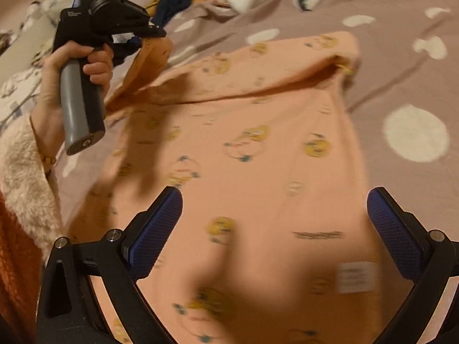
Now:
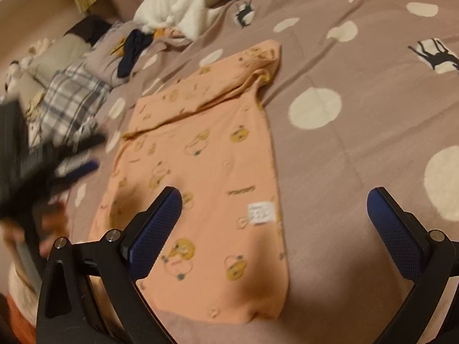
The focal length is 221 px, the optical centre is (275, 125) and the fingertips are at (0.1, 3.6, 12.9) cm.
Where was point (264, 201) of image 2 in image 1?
[360, 262]
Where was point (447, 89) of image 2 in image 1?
out of view
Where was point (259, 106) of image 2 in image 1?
[345, 112]
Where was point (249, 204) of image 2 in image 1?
[338, 264]
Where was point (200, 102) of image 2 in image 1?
[252, 85]
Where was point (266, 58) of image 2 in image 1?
[349, 52]
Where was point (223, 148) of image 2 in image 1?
[290, 162]
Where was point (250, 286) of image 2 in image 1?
out of view
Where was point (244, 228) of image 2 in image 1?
[322, 294]
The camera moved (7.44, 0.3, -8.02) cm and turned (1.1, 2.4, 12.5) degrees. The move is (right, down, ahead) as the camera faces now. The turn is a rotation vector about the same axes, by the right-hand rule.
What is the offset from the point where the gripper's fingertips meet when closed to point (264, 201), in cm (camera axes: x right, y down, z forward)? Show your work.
Same point in image 1: (360, 262)
Lens distortion: too large to triangulate
Depth by eye ≈ 18.9 cm
Right of the camera ≈ -1.0 cm
Down from the camera ≈ 6.9 cm
Offset = (right, down, depth) - fingertips = (-1.0, 6.9, 18.9) - (0.1, 3.6, 12.9) = (-1.1, 3.3, 6.0) cm
Would closing now pinch that exact spot? no
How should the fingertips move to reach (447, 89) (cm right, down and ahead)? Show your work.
Same point in image 1: out of view, so can't triangulate
Depth by eye ≈ 19.1 cm
Right of the camera ≈ 19.4 cm
Down from the camera ≈ -4.0 cm
Offset = (right, down, depth) - fingertips = (19.4, -4.0, 19.1) - (0.1, 3.6, 12.9) = (19.3, -7.6, 6.2) cm
Would closing now pinch that exact spot? no
